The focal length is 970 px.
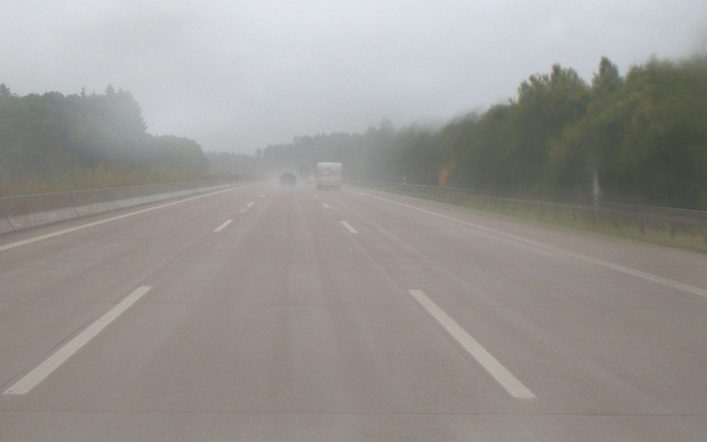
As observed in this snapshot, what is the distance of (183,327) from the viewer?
935 cm

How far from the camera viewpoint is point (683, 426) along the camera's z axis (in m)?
6.01

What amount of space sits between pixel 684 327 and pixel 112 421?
6227 mm

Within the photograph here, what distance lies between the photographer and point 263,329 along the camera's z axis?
9443mm

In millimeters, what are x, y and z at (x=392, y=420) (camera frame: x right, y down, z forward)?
(237, 1170, 6066)

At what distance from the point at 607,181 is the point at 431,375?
74.4ft

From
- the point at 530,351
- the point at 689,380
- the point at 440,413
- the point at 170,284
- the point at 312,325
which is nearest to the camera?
the point at 440,413

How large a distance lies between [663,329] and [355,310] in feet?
10.6

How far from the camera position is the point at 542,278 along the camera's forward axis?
559 inches

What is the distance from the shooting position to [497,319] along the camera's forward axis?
1002 cm

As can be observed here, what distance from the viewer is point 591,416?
6.16 metres

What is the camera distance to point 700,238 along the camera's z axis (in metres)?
21.5

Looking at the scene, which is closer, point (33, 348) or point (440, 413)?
point (440, 413)

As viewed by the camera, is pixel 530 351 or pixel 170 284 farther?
pixel 170 284

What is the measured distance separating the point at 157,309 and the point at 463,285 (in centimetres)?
427

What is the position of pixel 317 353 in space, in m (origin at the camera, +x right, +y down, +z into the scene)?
(-0.30, 1.04, 8.11)

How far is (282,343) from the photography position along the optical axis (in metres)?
8.54

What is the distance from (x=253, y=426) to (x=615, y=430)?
6.95 feet

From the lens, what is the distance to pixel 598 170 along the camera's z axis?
28.7 meters

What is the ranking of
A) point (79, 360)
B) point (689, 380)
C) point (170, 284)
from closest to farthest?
point (689, 380) < point (79, 360) < point (170, 284)

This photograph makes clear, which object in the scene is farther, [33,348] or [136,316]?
[136,316]

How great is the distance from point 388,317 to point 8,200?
14.9 metres

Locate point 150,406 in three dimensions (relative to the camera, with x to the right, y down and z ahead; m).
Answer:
(-1.33, 1.15, 6.35)
